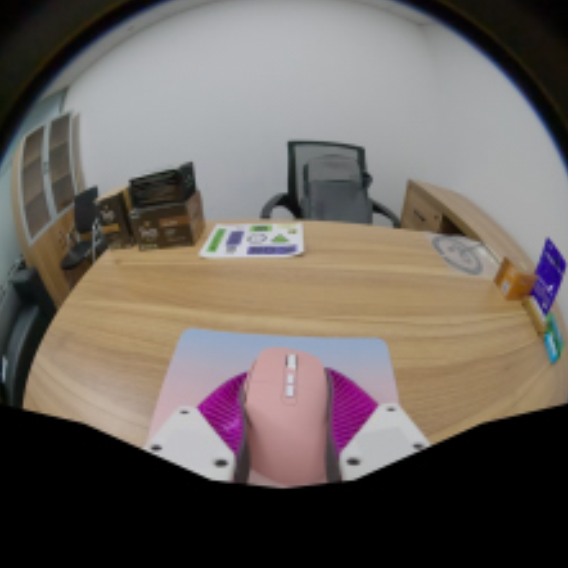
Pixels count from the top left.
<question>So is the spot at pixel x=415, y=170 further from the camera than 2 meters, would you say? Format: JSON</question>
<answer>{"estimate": false}</answer>
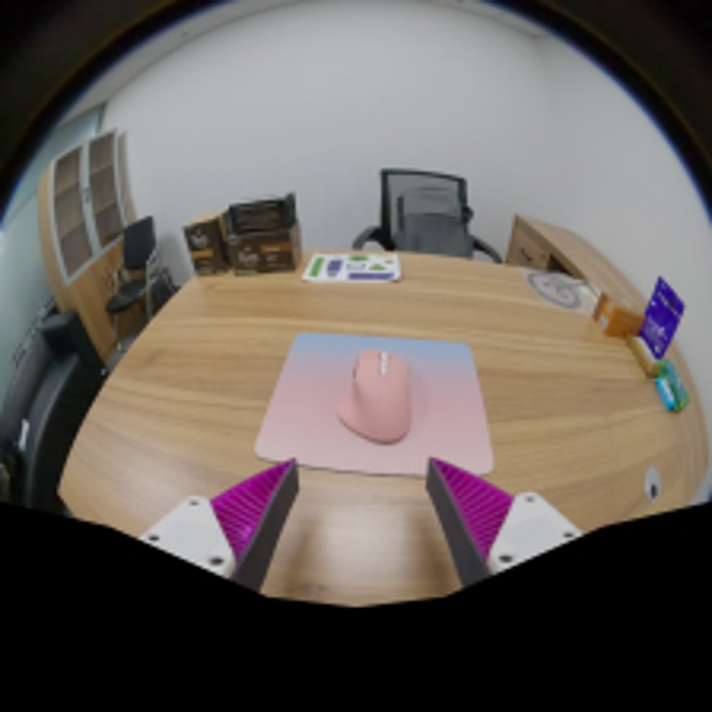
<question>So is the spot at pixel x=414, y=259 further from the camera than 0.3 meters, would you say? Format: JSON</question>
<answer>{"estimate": true}</answer>
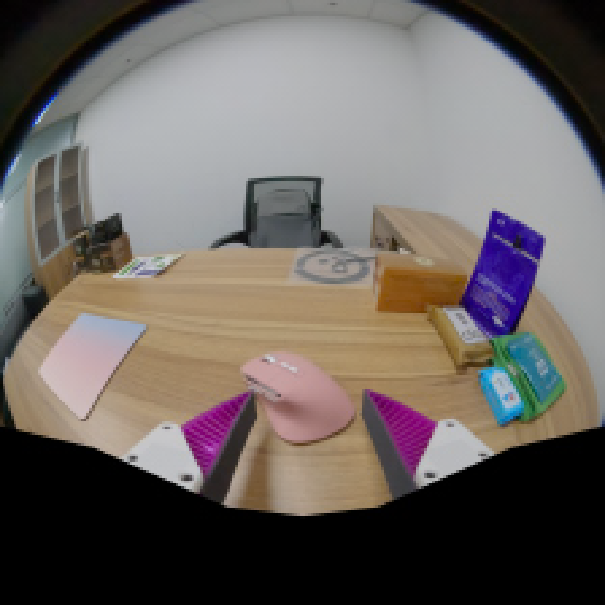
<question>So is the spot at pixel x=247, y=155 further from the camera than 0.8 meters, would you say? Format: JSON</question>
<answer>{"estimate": true}</answer>
